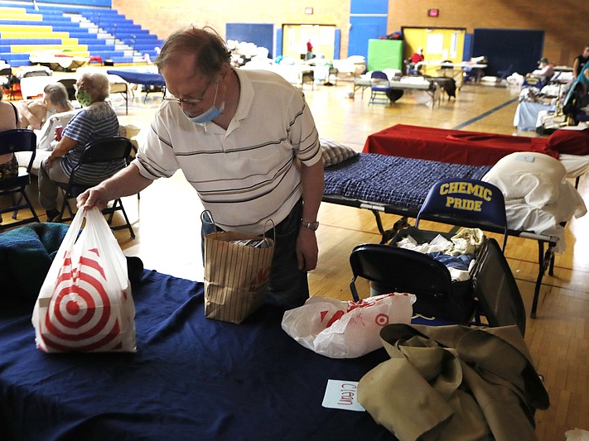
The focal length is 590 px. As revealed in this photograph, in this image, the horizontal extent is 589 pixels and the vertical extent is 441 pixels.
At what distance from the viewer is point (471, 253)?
273 cm

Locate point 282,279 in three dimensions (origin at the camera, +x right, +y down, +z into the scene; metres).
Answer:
(-0.04, 0.20, 2.01)

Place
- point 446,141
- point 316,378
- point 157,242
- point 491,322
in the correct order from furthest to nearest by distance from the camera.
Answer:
point 446,141, point 157,242, point 491,322, point 316,378

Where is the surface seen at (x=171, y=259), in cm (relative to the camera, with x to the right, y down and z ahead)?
(-83, 26, 394)

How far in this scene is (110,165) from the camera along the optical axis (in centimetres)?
438

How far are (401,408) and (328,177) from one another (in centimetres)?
290

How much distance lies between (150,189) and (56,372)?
14.5ft

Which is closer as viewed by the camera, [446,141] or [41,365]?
[41,365]

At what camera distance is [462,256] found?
2.70 m

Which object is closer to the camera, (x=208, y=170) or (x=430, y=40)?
(x=208, y=170)

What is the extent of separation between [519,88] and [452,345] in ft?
60.1

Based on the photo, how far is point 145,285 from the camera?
6.32 ft

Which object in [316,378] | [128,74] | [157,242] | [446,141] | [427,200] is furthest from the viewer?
[128,74]

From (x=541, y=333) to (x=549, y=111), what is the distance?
7.17 metres

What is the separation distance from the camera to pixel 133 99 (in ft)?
42.7

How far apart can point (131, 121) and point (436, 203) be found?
771 cm

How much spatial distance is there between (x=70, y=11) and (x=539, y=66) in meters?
17.4

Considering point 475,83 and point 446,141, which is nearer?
point 446,141

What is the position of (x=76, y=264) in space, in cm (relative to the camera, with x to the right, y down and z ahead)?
(-55, 11, 150)

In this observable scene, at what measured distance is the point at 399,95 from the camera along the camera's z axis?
13.4m

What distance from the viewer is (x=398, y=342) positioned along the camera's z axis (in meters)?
1.39

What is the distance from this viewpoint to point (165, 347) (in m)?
1.57

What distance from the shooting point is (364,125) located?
10.1 m
